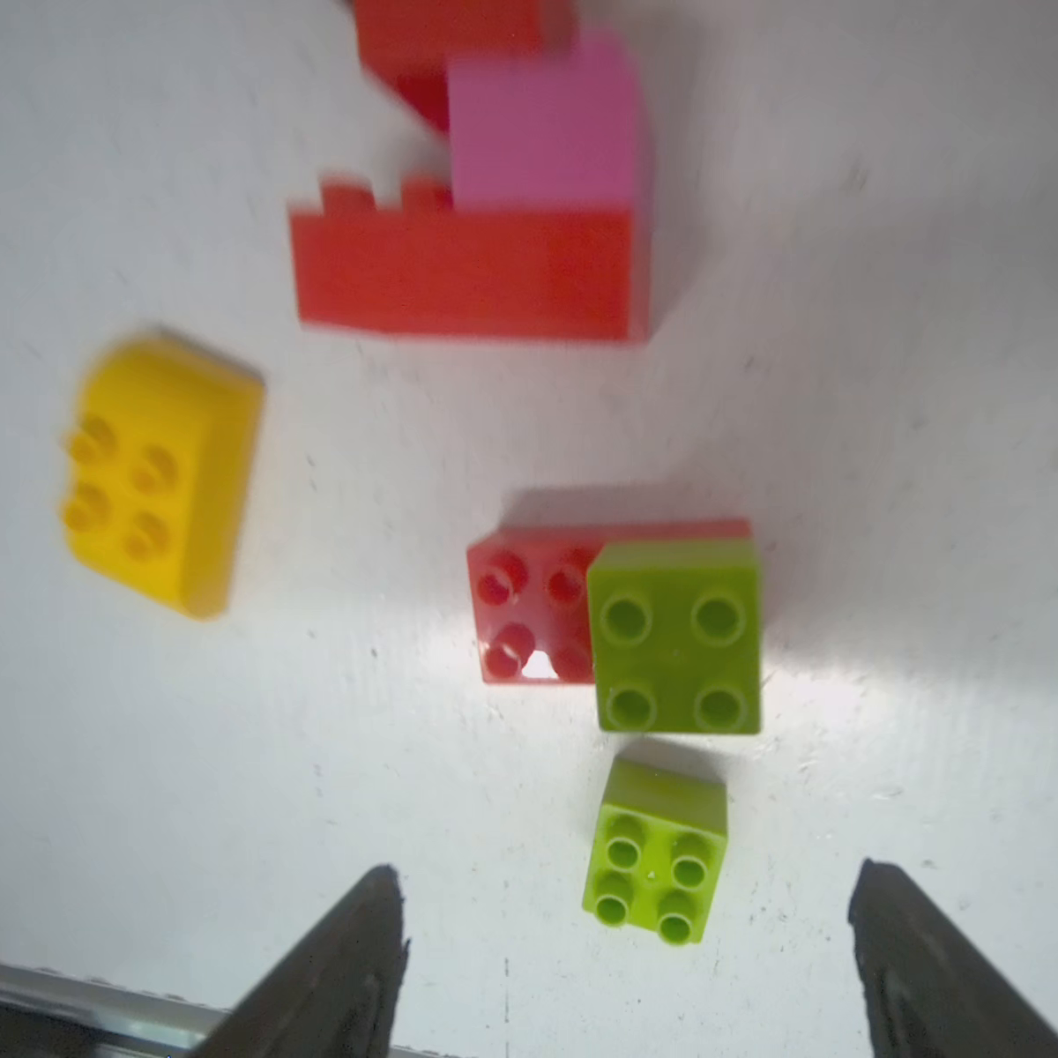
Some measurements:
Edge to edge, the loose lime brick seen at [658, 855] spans 3 centimetres.
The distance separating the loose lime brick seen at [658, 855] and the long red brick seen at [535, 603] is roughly 7 centimetres.
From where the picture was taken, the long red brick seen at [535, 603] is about 13 centimetres away.
